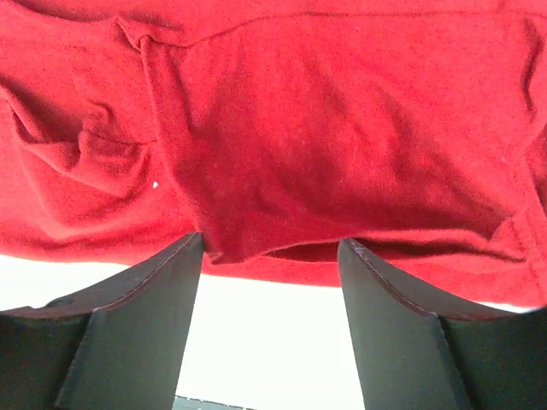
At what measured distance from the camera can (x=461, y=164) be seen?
0.569 ft

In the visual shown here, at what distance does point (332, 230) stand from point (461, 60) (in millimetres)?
107

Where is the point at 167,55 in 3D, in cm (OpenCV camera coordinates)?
(-5.6, -7.8, 17.4)

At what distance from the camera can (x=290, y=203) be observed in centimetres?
18.8

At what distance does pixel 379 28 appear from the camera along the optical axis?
16.2 centimetres

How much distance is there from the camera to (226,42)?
0.172 meters

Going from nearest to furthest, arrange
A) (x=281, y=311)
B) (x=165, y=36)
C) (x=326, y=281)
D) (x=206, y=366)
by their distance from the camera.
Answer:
(x=165, y=36) < (x=326, y=281) < (x=281, y=311) < (x=206, y=366)

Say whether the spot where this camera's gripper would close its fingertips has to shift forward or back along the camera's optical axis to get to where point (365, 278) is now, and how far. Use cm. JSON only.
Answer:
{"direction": "back", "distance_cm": 3.8}

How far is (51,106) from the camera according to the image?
0.624 ft

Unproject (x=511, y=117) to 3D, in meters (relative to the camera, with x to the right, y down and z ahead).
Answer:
(0.121, -0.045, 0.170)

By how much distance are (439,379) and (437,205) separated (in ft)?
0.428

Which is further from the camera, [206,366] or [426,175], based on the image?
[206,366]

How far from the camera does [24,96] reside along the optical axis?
7.52 inches

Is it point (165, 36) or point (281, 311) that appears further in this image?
point (281, 311)

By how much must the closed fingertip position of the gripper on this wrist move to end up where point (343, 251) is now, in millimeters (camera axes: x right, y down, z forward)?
(34, 3, 1)

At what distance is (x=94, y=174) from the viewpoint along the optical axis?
195mm

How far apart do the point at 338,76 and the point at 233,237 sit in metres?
0.101

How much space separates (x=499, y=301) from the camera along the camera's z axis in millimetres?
197

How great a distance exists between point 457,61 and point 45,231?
0.871 feet

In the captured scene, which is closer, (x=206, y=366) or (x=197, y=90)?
(x=197, y=90)

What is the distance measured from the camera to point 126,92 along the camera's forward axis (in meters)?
0.184

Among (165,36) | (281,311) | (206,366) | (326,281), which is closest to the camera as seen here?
(165,36)

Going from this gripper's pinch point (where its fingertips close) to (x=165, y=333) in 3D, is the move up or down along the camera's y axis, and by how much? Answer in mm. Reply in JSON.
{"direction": "down", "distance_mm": 23}

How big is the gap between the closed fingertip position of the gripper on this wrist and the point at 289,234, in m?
0.036

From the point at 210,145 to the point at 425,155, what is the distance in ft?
0.375

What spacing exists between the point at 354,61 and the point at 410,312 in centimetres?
13.2

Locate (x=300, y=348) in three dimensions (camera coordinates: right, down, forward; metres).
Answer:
(0.018, 0.101, 0.234)
